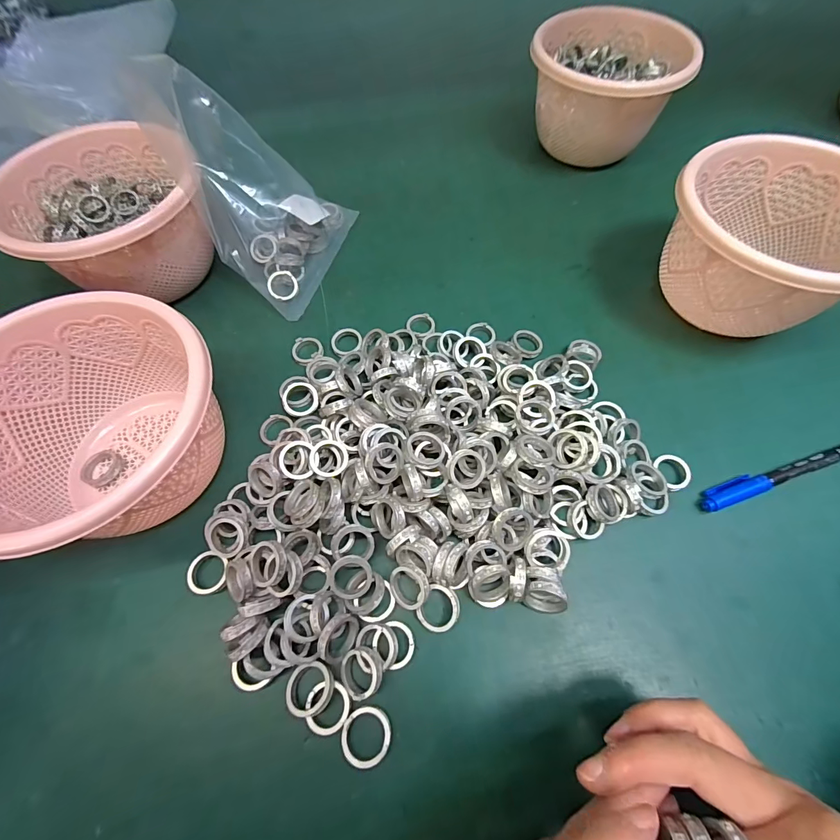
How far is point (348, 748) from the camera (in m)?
0.20
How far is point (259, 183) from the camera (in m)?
0.27
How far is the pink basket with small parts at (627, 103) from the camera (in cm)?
39.4
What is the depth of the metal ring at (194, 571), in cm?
24.0
